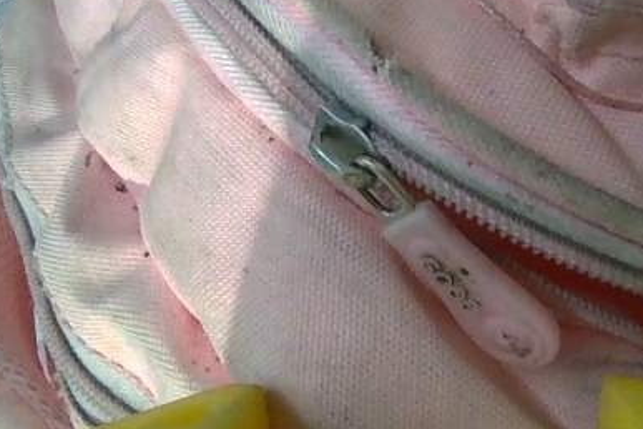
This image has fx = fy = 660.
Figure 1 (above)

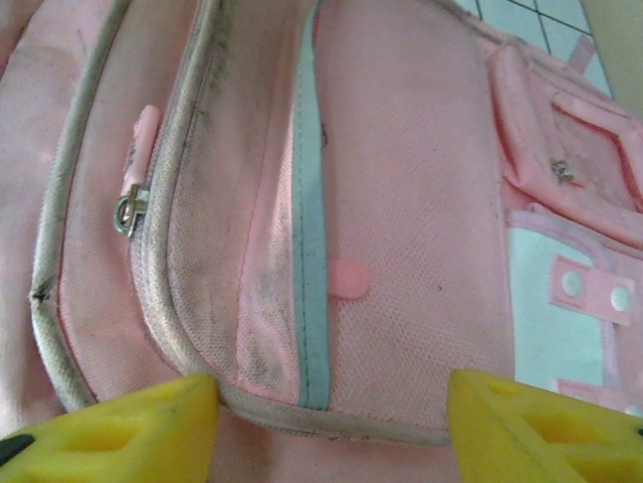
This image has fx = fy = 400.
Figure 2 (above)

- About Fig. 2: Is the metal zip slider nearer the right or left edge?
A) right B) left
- B)
